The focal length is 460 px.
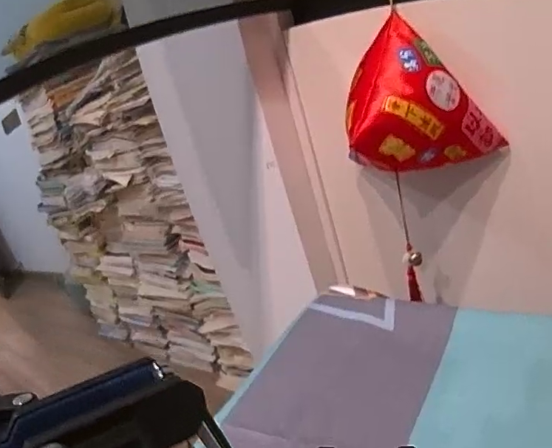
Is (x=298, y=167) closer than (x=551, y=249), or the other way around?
(x=551, y=249)

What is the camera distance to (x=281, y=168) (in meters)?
0.673

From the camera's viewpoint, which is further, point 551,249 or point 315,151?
point 315,151

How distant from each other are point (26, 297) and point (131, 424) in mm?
2963

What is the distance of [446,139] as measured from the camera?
1.556 ft

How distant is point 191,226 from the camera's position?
1024 millimetres

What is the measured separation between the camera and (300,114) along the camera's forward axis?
2.218ft

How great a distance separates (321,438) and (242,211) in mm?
476

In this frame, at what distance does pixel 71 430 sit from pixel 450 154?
49.0 centimetres

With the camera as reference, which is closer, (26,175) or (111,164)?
(111,164)

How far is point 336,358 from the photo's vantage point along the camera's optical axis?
1.348ft

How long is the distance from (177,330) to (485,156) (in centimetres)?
102.2

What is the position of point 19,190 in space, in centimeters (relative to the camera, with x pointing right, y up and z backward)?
(-147.8, 28.5, -234.2)

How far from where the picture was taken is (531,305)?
1.910 feet

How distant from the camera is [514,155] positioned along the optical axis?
51.2 cm

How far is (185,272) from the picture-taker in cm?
112.3

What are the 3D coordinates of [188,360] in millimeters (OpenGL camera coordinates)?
(-277, -402, -1332)
